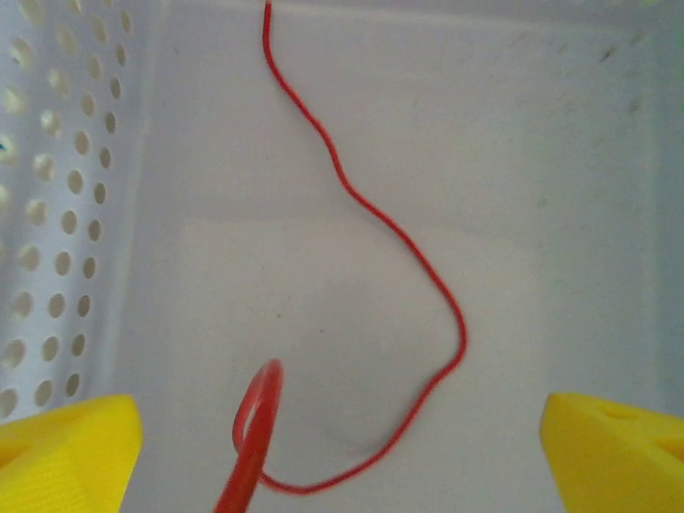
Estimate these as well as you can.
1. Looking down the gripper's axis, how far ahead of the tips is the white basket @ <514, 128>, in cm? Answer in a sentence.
Counting only the direction the gripper points, the white basket @ <514, 128> is ahead of the jaw tips by 12.8cm.
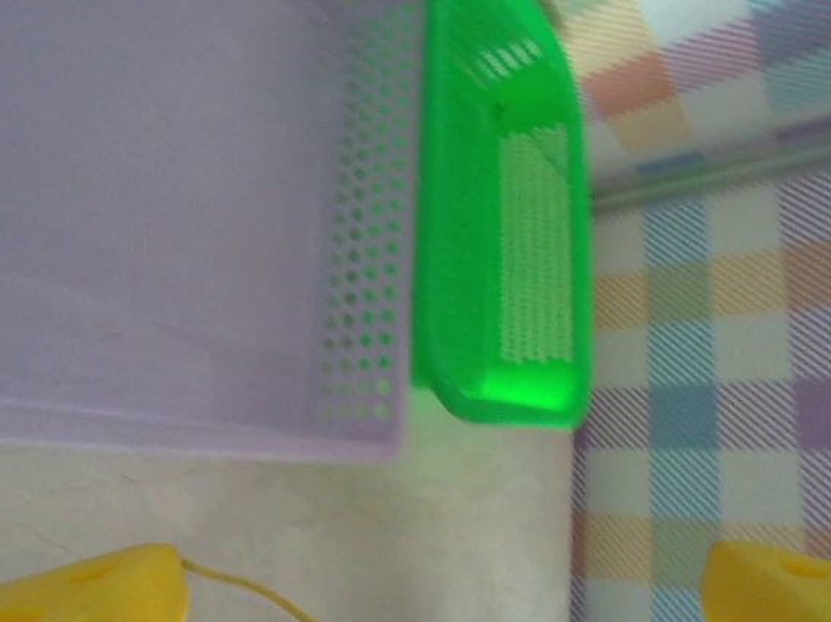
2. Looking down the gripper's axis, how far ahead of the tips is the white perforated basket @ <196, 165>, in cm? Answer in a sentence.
Counting only the direction the gripper points, the white perforated basket @ <196, 165> is ahead of the jaw tips by 27.3cm.
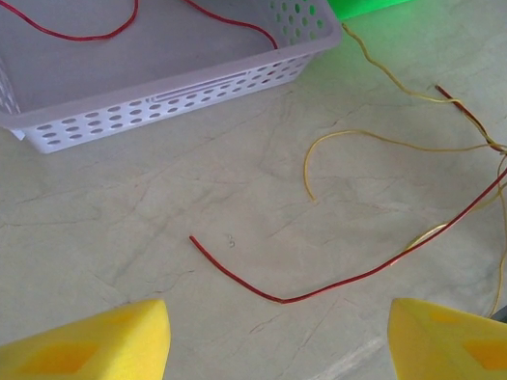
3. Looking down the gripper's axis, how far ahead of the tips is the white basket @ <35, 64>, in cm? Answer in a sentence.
Counting only the direction the gripper points, the white basket @ <35, 64> is ahead of the jaw tips by 24.4cm.
